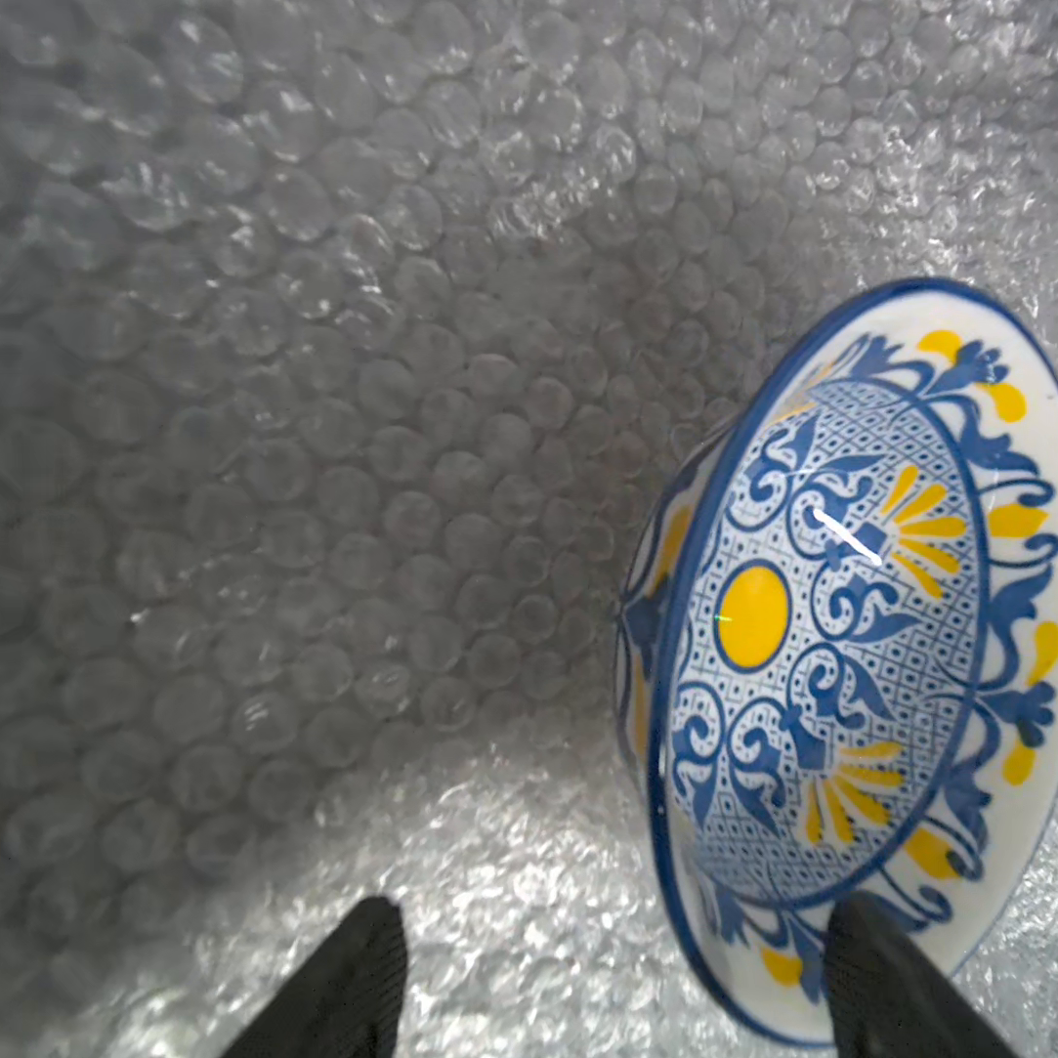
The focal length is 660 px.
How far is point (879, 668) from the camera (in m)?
0.156
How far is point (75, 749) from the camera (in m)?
0.091
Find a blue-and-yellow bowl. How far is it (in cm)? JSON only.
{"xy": [857, 648], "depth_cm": 15.6}
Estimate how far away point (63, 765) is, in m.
0.090
